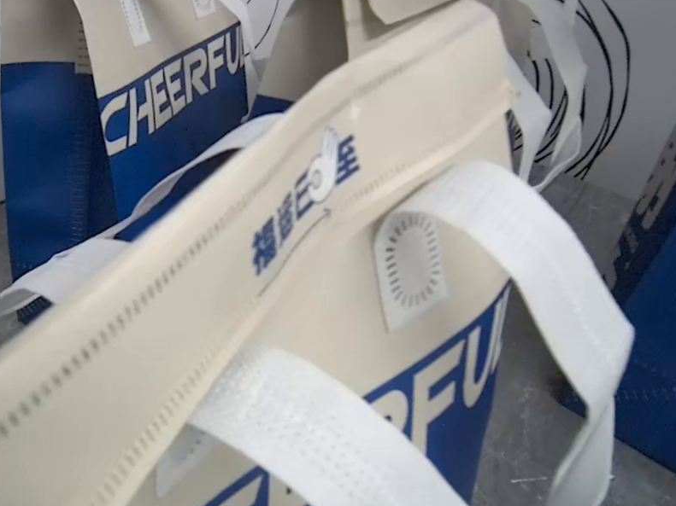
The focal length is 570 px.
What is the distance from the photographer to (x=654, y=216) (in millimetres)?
439

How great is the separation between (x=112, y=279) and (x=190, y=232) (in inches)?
0.77

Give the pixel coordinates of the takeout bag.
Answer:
(212, 397)

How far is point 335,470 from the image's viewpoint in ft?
0.374

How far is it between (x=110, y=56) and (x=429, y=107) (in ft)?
0.654

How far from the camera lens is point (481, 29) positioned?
19.6cm

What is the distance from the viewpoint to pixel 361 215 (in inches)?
6.11

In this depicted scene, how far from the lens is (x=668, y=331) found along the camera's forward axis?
0.428m

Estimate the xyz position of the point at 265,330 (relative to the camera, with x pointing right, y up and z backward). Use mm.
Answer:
(-16, -16, -127)

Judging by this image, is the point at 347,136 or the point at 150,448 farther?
the point at 347,136

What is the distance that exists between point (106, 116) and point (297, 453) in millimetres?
244

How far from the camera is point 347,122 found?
148 millimetres

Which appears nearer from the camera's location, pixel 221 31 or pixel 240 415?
pixel 240 415

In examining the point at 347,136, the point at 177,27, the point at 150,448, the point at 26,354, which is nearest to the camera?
the point at 26,354

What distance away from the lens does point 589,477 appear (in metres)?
0.189

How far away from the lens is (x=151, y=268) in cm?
9.0

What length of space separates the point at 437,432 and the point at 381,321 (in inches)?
1.95

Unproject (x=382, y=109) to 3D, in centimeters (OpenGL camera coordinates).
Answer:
(0.9, 3.3, -15.8)
